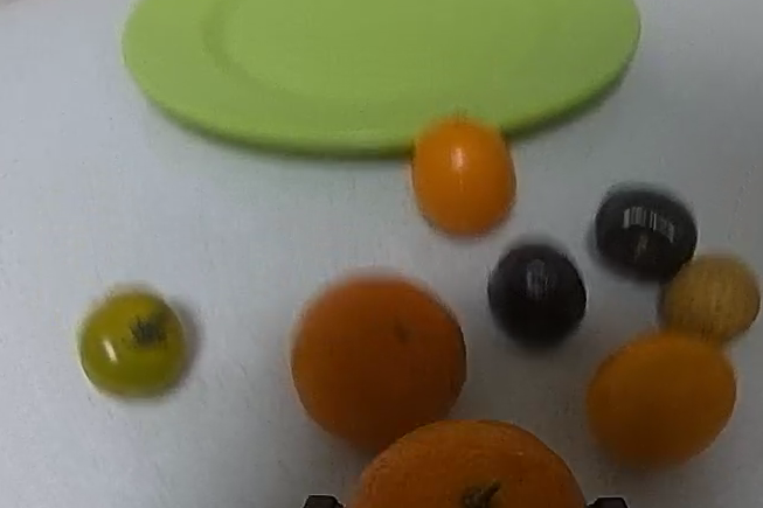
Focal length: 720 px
In this photo, of the dark stem near (480, 499) and the white countertop near (706, 65), the one closer to the camera is the dark stem.
Of the smaller orange fruit near (464, 175) and the flat lime-green plate near (377, 25), the one in front from the camera's view is the smaller orange fruit.
The width of the smaller orange fruit near (464, 175) is 3.0 centimeters.
